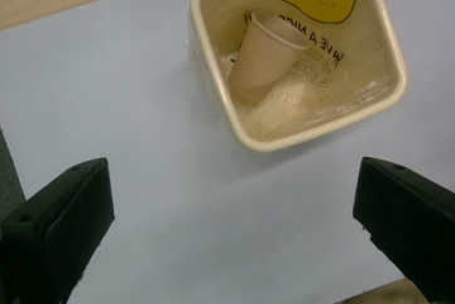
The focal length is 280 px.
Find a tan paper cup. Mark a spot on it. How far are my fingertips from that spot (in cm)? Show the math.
Where the fingertips would meet: pixel (229, 170), depth ≈ 11.4 cm
Tan paper cup: pixel (273, 44), depth ≈ 27.1 cm
Forward = object depth - fingertip depth = 27.1 - 11.4 = 15.7 cm
Right of the fingertips ≈ 5.7 cm
Down from the fingertips ≈ -11.4 cm
Straight-line distance = √(forward² + right² + down²) = √(15.7² + 5.7² + (-11.4)²) = 20.2 cm
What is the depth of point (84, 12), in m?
0.355
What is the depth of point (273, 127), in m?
0.358
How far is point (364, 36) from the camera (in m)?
0.248
